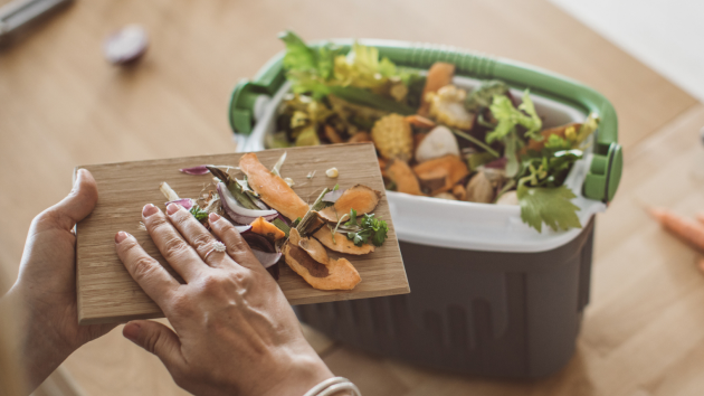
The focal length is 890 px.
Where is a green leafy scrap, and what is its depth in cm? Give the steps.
Position in the image: (513, 128)
Edges: (512, 176), (525, 91)
Apparent span = √((525 − 512)² + (176 − 91)²) = 86 px
Actual span ≈ 6.6 cm
Depth = focal length × actual span ÷ apparent span = 890 × 6.6 ÷ 86 = 68.3 cm
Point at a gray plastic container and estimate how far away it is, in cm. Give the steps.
Position in the image: (481, 262)
Edges: (279, 57), (558, 369)
Apparent span = √((558 − 279)² + (369 − 57)²) = 419 px
Actual span ≈ 32.8 cm
Depth = focal length × actual span ÷ apparent span = 890 × 32.8 ÷ 419 = 69.7 cm
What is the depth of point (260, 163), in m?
0.601
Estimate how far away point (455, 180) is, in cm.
69.3
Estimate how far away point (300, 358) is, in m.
0.537
